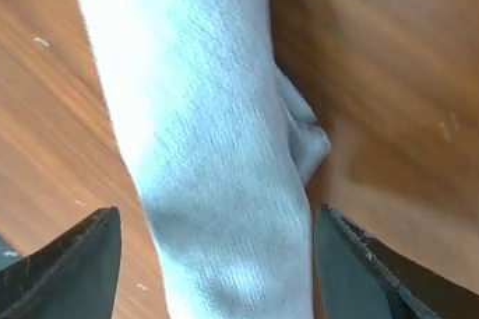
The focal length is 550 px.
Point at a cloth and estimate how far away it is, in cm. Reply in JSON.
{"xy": [219, 139], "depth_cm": 13.6}
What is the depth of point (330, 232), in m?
0.12
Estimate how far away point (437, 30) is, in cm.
12.8
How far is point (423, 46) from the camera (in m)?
0.13
